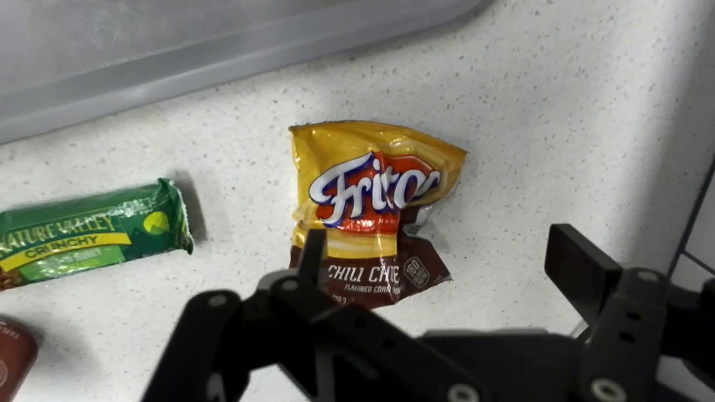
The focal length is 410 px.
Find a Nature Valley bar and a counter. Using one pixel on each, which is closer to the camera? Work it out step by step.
Nature Valley bar: at (95, 231), depth ≈ 22.9 cm
Counter: at (531, 139), depth ≈ 28.9 cm
Comparison: 22.9 < 28.9
Closer to the camera: Nature Valley bar
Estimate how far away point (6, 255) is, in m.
0.221
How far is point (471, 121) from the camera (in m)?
0.272
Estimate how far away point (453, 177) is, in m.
0.276
